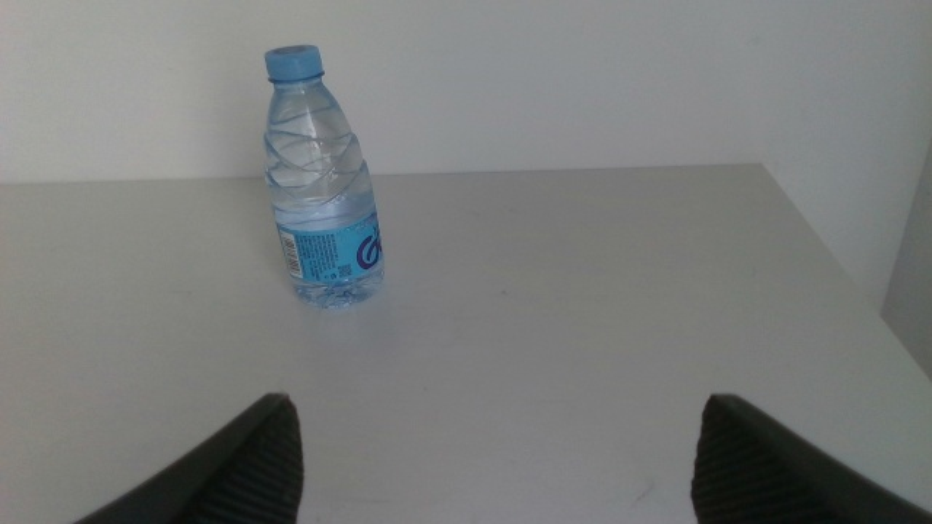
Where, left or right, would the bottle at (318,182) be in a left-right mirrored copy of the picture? right
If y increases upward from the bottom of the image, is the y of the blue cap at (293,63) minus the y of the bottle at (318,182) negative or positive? positive
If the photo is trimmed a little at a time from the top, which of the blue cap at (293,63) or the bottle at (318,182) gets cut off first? the blue cap
